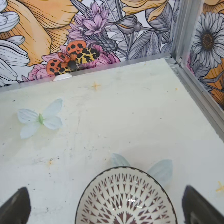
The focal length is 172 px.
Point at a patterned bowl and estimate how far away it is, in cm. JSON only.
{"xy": [126, 210], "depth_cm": 23.9}
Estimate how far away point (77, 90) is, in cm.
42.4
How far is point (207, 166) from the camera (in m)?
0.280
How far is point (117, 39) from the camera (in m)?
0.466
